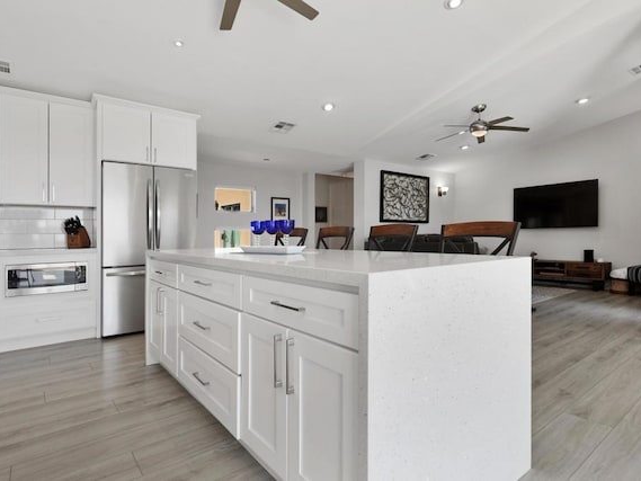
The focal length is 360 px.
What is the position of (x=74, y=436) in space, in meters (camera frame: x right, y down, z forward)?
(-1.13, 0.90, 1.64)

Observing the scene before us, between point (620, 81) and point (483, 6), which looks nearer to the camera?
point (483, 6)

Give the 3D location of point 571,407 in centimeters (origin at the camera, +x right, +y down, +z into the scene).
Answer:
(132, 87, 186)

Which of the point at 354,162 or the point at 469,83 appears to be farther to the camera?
the point at 354,162

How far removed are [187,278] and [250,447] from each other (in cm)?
90

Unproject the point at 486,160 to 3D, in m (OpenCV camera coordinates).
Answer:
(3.72, -1.80, 8.00)

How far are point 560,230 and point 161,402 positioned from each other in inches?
296

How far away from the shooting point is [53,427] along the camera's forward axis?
1.73 metres

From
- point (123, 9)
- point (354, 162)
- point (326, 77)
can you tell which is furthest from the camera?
point (354, 162)

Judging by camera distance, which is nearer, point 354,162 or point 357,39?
point 357,39

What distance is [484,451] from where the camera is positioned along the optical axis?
1.16 metres

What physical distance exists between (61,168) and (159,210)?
920mm

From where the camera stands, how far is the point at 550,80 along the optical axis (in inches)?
178

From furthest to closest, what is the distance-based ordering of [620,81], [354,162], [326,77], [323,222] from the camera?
[323,222], [354,162], [620,81], [326,77]

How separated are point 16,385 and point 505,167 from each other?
8485 mm

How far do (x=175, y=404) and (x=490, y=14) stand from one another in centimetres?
404

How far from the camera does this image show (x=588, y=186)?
6.50 m

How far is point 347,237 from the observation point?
9.65 feet

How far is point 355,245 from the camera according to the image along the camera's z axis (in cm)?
695

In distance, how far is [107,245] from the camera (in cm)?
337

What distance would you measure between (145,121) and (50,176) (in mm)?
1010

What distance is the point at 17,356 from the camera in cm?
282

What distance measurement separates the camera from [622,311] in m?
4.25
